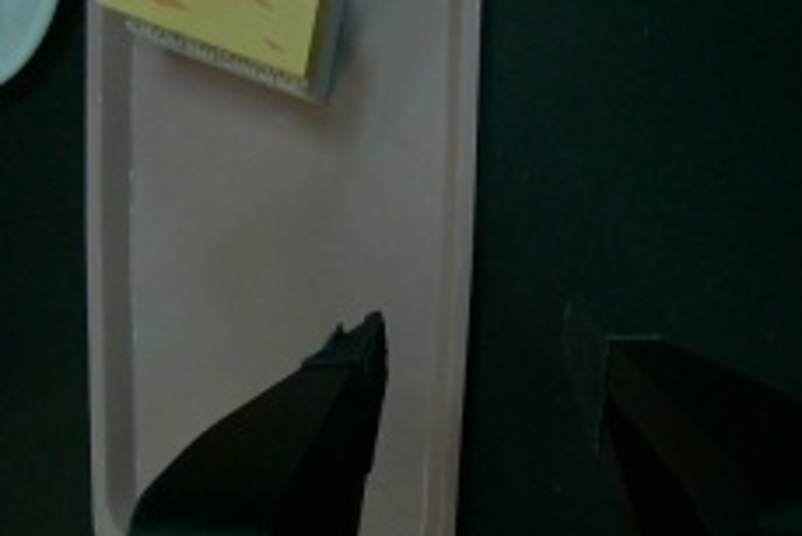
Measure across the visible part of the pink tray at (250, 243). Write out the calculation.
Real size ≈ 16.1 cm
Edge pixels: (89, 216), (471, 230)
Apparent size = √((471 - 89)² + (230 - 216)²) = 382 px
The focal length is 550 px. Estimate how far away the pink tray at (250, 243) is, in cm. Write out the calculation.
Depth = focal length · real size / apparent size = 550 · 16.1 / 382 = 23.2 cm
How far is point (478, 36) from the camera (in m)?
0.224
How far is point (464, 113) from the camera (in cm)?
22.5
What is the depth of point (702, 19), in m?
0.225
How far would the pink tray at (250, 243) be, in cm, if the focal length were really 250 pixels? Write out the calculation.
Depth = focal length · real size / apparent size = 250 · 16.1 / 382 = 10.5 cm
